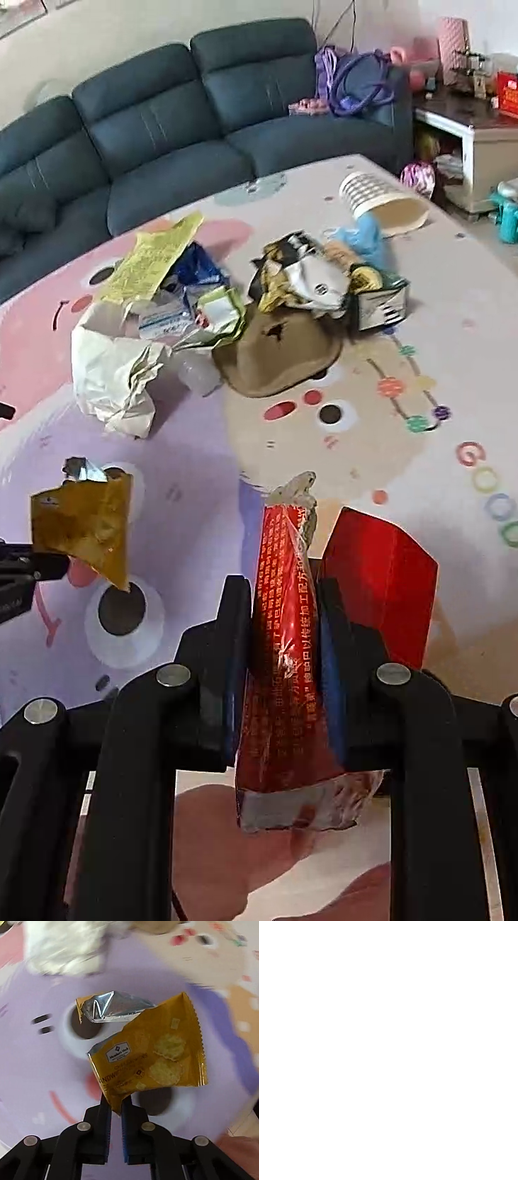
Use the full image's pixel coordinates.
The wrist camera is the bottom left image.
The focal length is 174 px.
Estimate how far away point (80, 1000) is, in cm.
11.6
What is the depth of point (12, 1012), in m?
0.152
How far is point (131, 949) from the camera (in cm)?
15.3
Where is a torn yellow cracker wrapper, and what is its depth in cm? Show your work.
Position in the image: (150, 1055)
Edges: (94, 1072), (202, 1035)
Span in pixels = √((202 - 94)² + (1072 - 1035)²) = 114 px
True span ≈ 5.6 cm
Depth = focal length · true span / span in pixels = 174 · 5.6 / 114 = 8.5 cm
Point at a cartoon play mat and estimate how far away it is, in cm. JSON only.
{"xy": [14, 1049], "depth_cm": 14.7}
